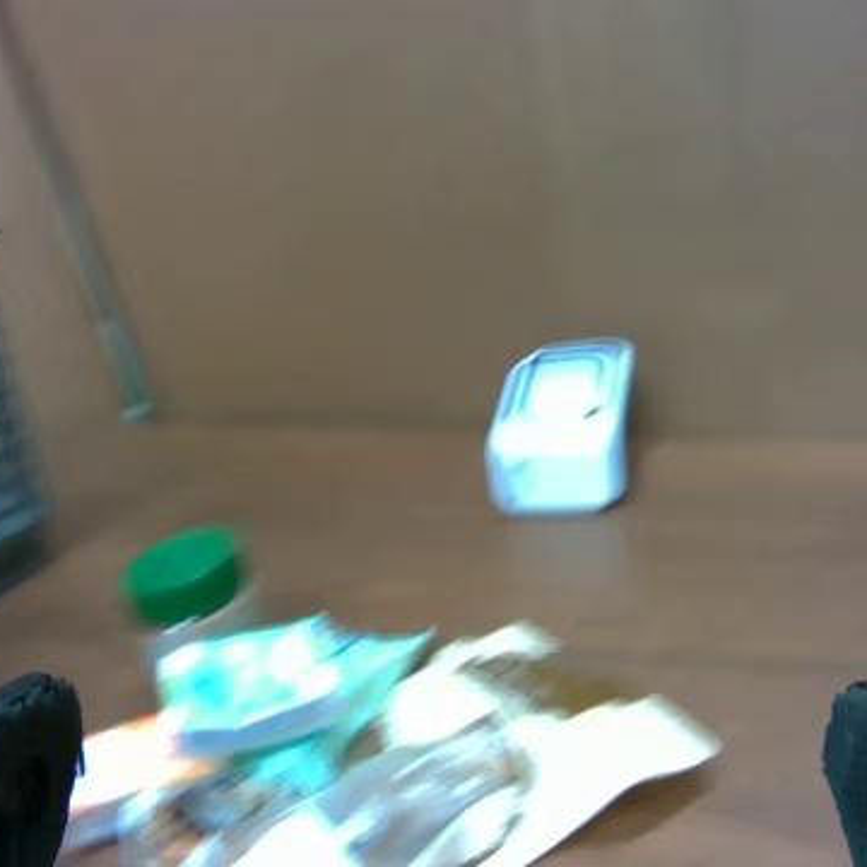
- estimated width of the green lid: 0.06 m
